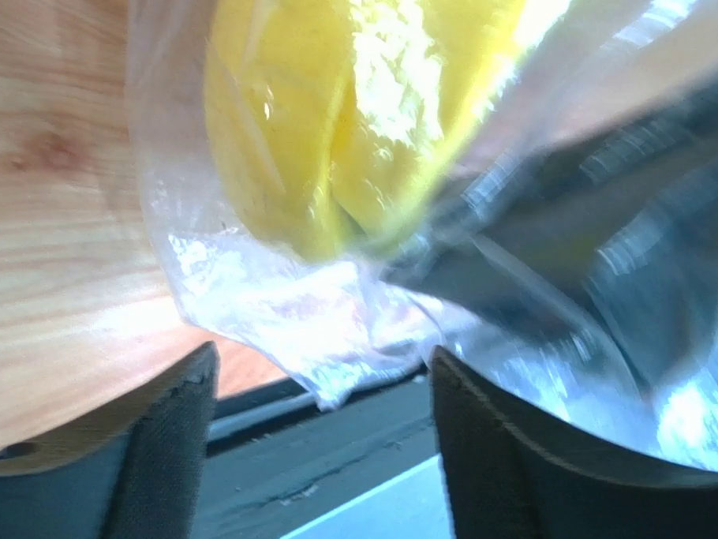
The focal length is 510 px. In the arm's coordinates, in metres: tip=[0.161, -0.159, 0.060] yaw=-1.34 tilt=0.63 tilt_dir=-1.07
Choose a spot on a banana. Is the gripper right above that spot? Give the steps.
Banana: pixel (346, 106)
Where the gripper would land: (246, 270)
Error right in the image ≈ 0.008 m
Error up in the image ≈ 0.071 m
Image right, in the arm's axes = (cos(yaw), sin(yaw)) = (cos(-1.34), sin(-1.34)) = (0.229, -0.973)
Image up, in the arm's axes = (-sin(yaw), cos(yaw)) = (0.973, 0.229)
Move = error right · image right + error up · image up = 0.008 · (0.229, -0.973) + 0.071 · (0.973, 0.229) = (0.071, 0.008) m
Target = tip + move = (0.161, -0.159) + (0.071, 0.008) = (0.232, -0.151) m
Distance to move = √(0.071² + 0.008²) = 0.071 m
Lined up (within 0.02 m)? 0.071 ≥ 0.02, so no
